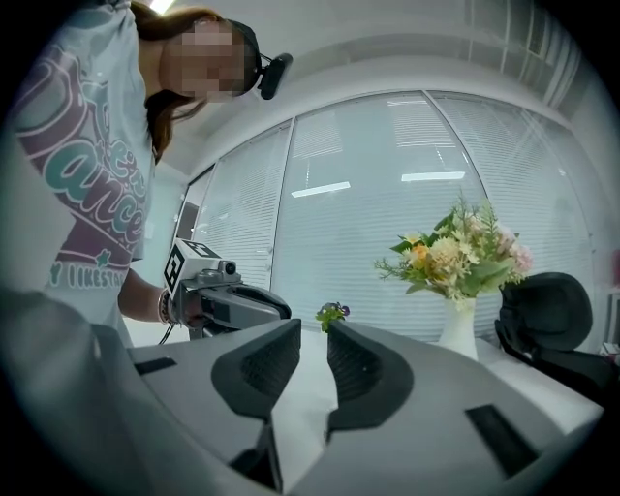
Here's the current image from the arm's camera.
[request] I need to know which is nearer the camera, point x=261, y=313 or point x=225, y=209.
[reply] point x=261, y=313
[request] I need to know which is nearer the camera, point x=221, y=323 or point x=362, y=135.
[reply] point x=221, y=323
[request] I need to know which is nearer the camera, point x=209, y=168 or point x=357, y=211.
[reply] point x=357, y=211
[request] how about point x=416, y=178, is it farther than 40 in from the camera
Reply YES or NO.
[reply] NO
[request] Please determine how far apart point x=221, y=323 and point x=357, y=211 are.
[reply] ~24.7 in
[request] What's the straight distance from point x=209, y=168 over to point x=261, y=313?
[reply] ~86.3 in
